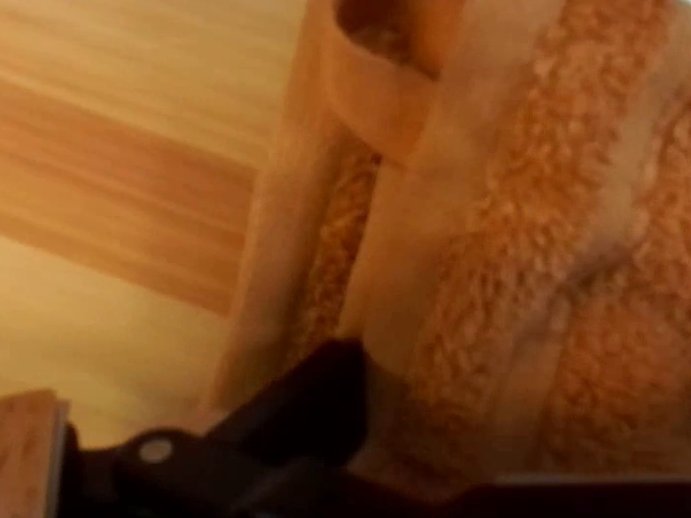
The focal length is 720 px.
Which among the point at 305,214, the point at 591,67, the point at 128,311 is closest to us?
the point at 591,67

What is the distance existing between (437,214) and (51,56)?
8.5 centimetres

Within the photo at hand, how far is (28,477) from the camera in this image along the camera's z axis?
0.092 m

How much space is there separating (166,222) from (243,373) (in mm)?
36

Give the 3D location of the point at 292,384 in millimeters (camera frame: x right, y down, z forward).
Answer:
(-8, 20, 117)

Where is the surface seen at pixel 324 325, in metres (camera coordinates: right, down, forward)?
(-0.004, 0.013, 0.139)

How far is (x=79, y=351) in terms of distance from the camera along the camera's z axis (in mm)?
162

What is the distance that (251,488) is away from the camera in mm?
87

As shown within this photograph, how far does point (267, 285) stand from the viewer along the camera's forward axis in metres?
0.138

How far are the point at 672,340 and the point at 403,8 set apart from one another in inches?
2.97

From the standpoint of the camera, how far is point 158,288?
0.156 m

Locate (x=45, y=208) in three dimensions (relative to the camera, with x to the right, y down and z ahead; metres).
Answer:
(-0.062, -0.011, 0.156)

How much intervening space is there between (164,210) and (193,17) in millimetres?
39

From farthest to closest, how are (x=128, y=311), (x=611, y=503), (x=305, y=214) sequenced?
1. (x=128, y=311)
2. (x=305, y=214)
3. (x=611, y=503)

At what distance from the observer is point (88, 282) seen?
158mm

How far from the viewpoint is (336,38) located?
0.399 feet

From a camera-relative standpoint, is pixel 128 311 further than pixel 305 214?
Yes

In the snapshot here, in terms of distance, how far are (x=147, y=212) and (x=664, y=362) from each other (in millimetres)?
105

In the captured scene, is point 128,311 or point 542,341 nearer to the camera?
point 542,341

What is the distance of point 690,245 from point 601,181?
0.021m

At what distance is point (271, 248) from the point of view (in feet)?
0.446

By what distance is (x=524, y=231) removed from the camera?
0.381 ft
